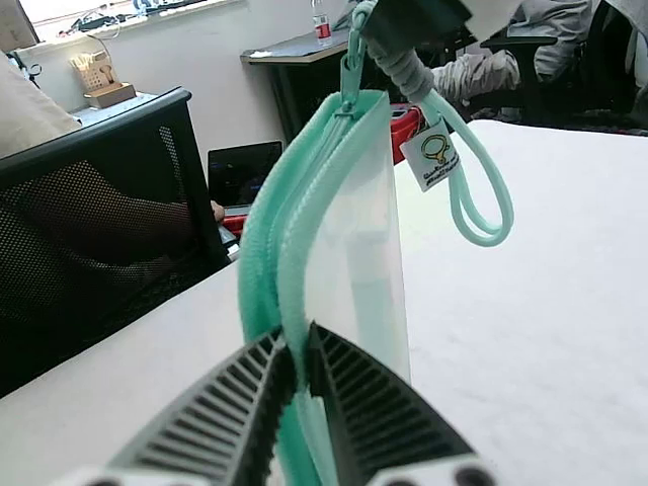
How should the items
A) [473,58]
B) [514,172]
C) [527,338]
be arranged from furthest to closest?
[473,58]
[514,172]
[527,338]

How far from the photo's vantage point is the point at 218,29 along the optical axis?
2358 millimetres

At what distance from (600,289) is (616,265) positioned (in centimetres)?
3.3

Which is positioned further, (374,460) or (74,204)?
(74,204)

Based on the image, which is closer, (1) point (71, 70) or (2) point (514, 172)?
(2) point (514, 172)

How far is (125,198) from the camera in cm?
62.1

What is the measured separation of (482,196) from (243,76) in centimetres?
225.9

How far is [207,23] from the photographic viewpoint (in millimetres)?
2318

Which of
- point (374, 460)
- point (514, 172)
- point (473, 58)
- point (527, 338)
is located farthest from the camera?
point (473, 58)

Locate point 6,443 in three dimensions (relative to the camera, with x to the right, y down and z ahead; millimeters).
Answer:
(-240, 152, 343)

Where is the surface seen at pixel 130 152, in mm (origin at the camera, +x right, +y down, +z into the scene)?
(-255, -118, 599)

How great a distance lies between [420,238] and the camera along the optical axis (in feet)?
1.470

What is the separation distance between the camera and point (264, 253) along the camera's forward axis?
130 millimetres

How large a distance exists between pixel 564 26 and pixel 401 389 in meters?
1.803

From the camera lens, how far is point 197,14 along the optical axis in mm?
2283

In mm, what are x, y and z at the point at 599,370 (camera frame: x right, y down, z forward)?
(173, 80, 288)

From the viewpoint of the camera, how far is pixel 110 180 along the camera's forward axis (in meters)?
0.599

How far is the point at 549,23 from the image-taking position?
1550mm

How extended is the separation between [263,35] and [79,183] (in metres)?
2.205

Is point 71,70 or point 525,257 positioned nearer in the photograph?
point 525,257

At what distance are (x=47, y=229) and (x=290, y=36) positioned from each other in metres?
2.324

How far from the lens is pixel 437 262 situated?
410mm

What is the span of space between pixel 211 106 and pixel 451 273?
2.308 m
